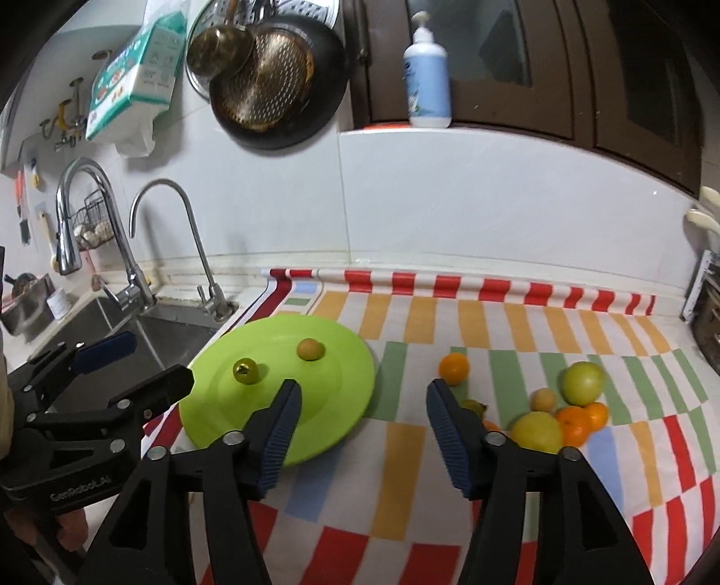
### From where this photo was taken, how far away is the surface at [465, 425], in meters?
0.084 m

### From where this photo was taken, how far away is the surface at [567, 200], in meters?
0.299 m

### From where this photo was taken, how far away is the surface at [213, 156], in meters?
0.382 m

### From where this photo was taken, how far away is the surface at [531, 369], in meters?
0.276 m

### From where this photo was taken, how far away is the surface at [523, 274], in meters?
0.375 m

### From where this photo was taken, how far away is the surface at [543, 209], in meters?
0.319 m

